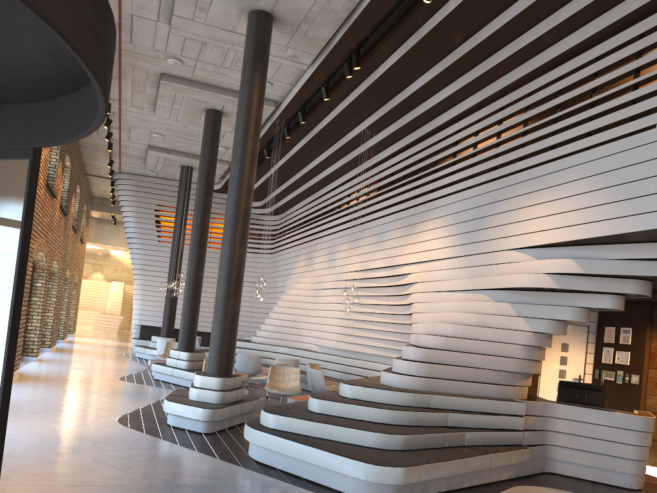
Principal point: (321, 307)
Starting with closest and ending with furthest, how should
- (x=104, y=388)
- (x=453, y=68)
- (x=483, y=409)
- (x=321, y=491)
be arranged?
(x=321, y=491) → (x=483, y=409) → (x=453, y=68) → (x=104, y=388)

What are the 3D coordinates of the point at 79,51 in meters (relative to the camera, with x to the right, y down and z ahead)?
(-0.87, -0.92, 2.02)

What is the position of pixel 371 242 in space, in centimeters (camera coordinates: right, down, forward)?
(105, -139, 1202)

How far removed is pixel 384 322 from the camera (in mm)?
12707

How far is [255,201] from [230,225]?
12626 millimetres

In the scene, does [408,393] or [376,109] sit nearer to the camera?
[408,393]

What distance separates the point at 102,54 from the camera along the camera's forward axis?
88.9 inches

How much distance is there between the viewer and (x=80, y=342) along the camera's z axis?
20776 mm

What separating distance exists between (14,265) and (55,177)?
1093 cm

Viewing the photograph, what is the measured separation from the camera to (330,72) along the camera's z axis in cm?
978

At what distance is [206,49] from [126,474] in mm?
7606

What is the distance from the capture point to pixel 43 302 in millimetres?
13490

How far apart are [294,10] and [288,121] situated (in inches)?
186

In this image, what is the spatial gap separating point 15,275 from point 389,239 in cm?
859

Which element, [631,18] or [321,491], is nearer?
[321,491]

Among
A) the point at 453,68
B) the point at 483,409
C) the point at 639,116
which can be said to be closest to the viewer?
the point at 639,116

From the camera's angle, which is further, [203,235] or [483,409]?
[203,235]

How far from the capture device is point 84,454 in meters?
5.79

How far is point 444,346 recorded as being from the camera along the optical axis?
7.46 m

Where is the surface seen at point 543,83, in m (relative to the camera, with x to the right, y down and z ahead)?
(2.91, -2.95, 7.44)

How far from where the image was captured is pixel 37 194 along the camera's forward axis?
1082 cm

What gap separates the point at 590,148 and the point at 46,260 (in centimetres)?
1157

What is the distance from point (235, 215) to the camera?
8058mm
